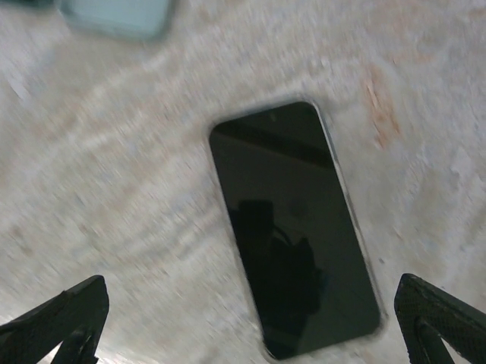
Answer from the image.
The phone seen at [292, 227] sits 8.4cm from the gripper's fingertips.
